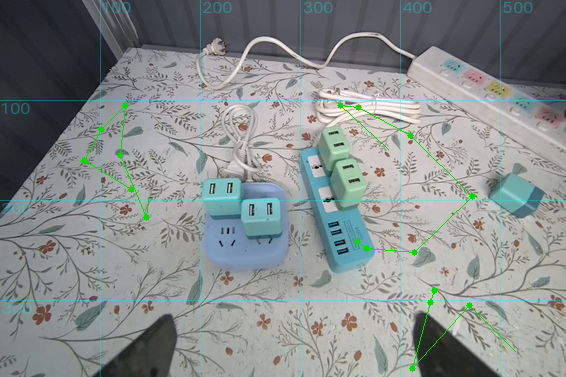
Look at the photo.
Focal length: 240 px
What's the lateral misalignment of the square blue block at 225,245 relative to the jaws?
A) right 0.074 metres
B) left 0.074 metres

B) left 0.074 metres

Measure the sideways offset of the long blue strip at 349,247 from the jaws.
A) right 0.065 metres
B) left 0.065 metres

A) right 0.065 metres

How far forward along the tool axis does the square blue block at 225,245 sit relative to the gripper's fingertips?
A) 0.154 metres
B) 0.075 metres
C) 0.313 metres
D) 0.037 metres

A) 0.154 metres

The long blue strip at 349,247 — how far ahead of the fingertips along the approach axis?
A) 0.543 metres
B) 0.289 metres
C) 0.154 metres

C) 0.154 metres

